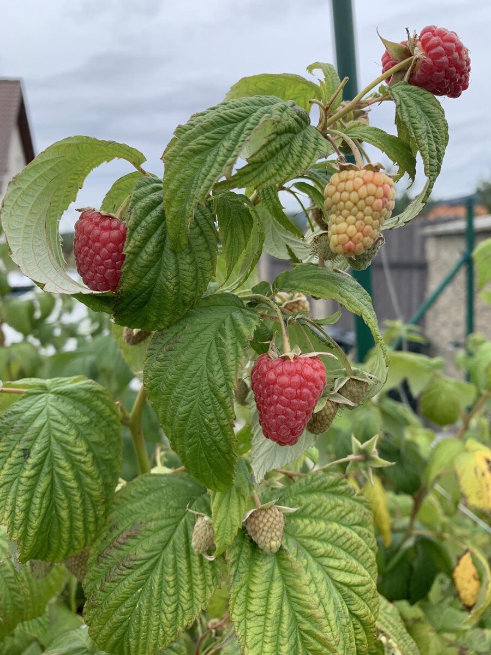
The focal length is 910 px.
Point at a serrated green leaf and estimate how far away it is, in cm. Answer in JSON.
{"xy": [200, 383], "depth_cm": 24.4}
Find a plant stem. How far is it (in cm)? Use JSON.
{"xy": [139, 431], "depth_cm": 31.2}
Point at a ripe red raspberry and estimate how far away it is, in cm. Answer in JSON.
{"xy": [286, 394], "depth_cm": 24.0}
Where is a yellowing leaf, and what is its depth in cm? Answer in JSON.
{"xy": [379, 507], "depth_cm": 41.2}
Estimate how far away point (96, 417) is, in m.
0.285
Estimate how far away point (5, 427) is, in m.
0.276
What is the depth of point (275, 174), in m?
0.230
